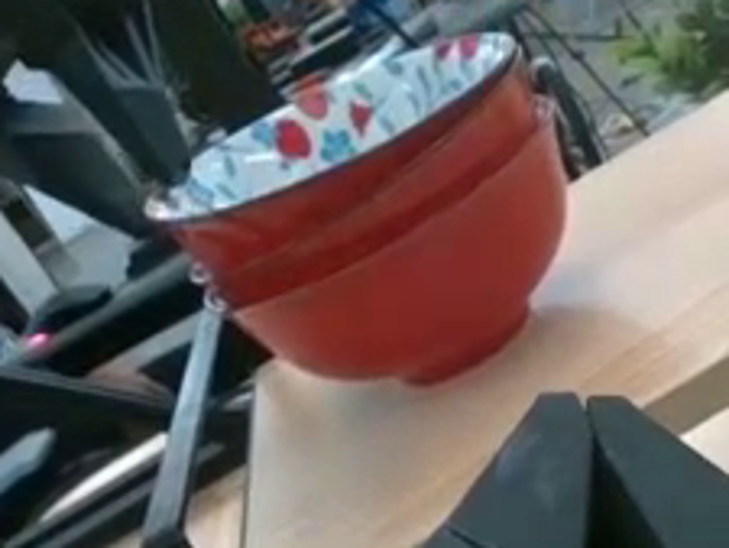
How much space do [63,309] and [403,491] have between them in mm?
1112

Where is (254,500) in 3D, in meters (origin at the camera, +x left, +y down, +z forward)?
(0.032, 0.067, 0.319)

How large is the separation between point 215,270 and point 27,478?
2.068 feet

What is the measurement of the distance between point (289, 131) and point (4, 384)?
0.469 m

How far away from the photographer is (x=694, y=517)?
75 millimetres

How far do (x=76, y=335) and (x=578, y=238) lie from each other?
3.189 feet

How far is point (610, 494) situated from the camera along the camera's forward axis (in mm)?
83

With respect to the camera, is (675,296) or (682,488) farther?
(675,296)

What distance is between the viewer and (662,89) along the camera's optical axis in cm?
72.5

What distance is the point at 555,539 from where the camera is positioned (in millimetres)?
72

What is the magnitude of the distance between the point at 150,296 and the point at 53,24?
92.3 cm

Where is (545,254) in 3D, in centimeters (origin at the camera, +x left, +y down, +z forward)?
(-5.1, -0.6, 29.1)

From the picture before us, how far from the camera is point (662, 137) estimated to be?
411 millimetres

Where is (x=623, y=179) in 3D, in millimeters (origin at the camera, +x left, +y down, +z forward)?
(-100, -36, 396)

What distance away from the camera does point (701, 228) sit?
1.029ft

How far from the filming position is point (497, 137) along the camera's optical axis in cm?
26.7

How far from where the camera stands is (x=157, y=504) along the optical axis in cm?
26.4

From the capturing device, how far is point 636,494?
0.262ft
